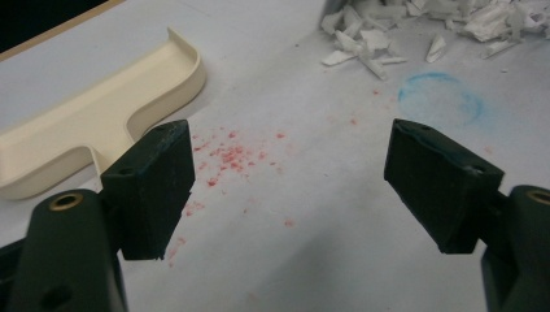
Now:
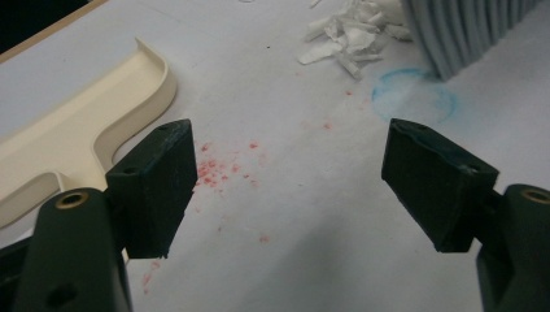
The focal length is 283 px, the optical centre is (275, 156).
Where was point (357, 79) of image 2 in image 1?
[383, 80]
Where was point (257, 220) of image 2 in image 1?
[282, 205]
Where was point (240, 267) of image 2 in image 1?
[265, 247]
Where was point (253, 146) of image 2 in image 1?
[280, 136]
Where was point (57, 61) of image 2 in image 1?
[89, 47]
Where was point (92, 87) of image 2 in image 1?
[123, 72]
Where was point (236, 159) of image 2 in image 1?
[263, 147]
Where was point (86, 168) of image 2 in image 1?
[118, 145]
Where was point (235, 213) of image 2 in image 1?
[261, 197]
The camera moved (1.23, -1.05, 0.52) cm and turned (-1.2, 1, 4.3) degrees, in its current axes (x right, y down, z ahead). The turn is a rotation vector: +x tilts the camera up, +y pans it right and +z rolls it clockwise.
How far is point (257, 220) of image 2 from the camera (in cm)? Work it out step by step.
Match in image 1: (282, 205)
Lens distortion: small
Corrected for the turn = (282, 205) rotated by (1.2, -1, -4.3) degrees = (280, 198)
Shift in x = 280 − 257 = 23 px
Pixels from centre = 280 − 275 = 5 px
Depth = (focal length × move right − pixels from centre × move ahead) / shift = (283 × 1.23 − 5 × 0.52) / 23 = (348.09 − 2.6) / 23 = 345.49 / 23 = 15.0 cm
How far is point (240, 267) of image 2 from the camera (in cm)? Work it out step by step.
Match in image 1: (265, 247)
Lens distortion: small
Corrected for the turn = (265, 247) rotated by (1.2, -1, -4.3) degrees = (267, 241)
Shift in x = 267 − 240 = 27 px
Pixels from centre = 267 − 275 = -8 px
Depth = (focal length × move right − pixels from centre × move ahead) / shift = (283 × 1.23 − (-8) × 0.52) / 27 = (348.09 − (-4.16)) / 27 = 352.25 / 27 = 13.0 cm
